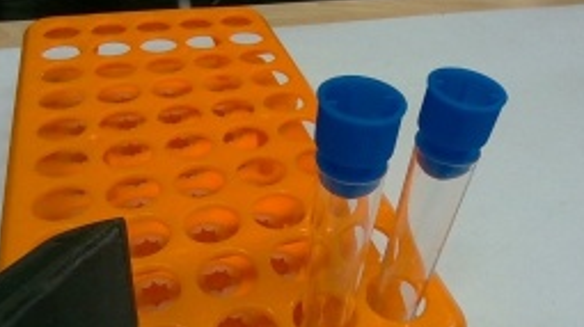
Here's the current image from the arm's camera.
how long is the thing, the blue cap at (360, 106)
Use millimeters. 23
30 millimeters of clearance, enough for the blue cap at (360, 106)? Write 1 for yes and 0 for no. 1
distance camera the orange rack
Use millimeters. 214
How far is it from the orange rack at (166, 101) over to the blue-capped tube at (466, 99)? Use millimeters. 151
